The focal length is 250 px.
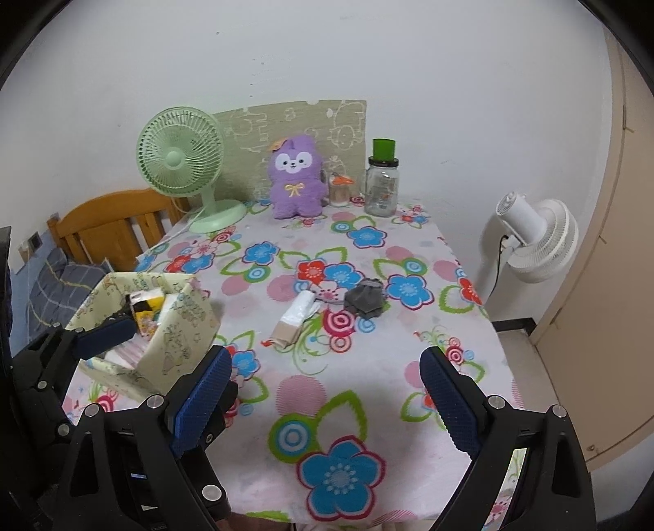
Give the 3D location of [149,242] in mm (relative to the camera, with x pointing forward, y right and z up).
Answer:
(781, -664, 142)

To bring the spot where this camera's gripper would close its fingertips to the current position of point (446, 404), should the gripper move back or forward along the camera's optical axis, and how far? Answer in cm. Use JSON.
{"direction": "back", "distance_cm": 4.8}

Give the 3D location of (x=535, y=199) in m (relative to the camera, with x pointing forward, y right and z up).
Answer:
(0.647, 0.769, 0.293)

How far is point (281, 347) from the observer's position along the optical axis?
31.9 cm

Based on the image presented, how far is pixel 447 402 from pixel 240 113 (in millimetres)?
747

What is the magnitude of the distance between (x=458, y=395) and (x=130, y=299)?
0.35 metres

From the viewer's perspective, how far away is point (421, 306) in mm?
366

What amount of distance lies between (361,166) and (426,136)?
0.703 ft

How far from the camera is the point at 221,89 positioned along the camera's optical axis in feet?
1.64

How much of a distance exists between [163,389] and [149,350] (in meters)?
0.05

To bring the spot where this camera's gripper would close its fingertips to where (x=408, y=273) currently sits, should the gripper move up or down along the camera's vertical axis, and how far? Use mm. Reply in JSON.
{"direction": "up", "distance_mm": 49}

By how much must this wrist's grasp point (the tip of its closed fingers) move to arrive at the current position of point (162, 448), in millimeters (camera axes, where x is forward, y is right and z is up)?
(-82, -47, -11)

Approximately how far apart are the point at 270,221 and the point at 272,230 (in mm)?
50

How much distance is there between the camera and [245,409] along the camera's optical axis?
252 millimetres

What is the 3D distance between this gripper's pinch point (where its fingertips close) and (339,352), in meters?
0.19

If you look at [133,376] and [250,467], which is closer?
[133,376]

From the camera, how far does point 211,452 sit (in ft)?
0.68

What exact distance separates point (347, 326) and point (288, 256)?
0.661 feet

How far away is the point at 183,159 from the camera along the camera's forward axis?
0.42 meters

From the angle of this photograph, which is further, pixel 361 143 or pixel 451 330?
pixel 361 143

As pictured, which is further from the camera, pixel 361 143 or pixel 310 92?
pixel 361 143

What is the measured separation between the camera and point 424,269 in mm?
436

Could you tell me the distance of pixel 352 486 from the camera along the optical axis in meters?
0.18

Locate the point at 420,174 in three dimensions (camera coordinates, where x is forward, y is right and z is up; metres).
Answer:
(0.657, 0.281, 0.309)

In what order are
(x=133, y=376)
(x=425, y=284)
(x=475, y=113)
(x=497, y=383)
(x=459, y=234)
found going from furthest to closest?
(x=459, y=234) > (x=475, y=113) > (x=425, y=284) > (x=497, y=383) > (x=133, y=376)

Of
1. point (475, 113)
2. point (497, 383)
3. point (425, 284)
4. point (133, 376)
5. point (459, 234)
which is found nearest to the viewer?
point (133, 376)

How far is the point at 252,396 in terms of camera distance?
0.871 feet
